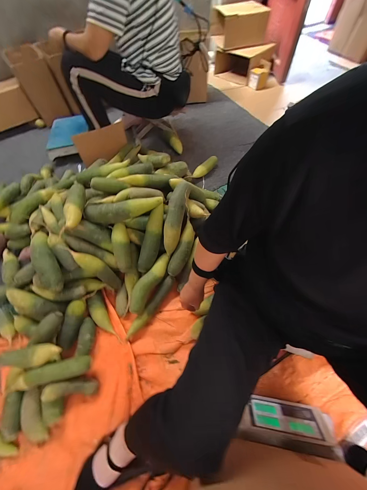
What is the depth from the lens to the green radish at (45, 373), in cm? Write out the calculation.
Opposite edges: (10, 387), (90, 367)
Actual size across the line of sight ≈ 24.4 cm
Size in the image = √((90 - 10)² + (387 - 367)²) = 82 px
Focal length ≈ 200 px
Distance from the camera = focal length · actual size / size in the image = 200 · 24.4 / 82 = 59.5 cm
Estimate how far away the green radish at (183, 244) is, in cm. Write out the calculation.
Opposite edges: (192, 226), (170, 276)
Actual size across the line of sight ≈ 20.2 cm
Size in the image = √((192 - 170)² + (276 - 226)²) = 55 px
Distance from the camera = focal length · actual size / size in the image = 200 · 20.2 / 55 = 73.5 cm
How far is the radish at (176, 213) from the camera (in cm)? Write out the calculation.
Opposite edges: (183, 180), (167, 253)
Actual size across the line of sight ≈ 26.9 cm
Size in the image = √((183 - 167)² + (253 - 180)²) = 75 px
Distance from the camera = focal length · actual size / size in the image = 200 · 26.9 / 75 = 71.7 cm
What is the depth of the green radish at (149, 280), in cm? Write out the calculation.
Opposite edges: (166, 253), (130, 311)
Actual size across the line of sight ≈ 24.9 cm
Size in the image = √((166 - 130)² + (311 - 253)²) = 68 px
Distance from the camera = focal length · actual size / size in the image = 200 · 24.9 / 68 = 73.2 cm
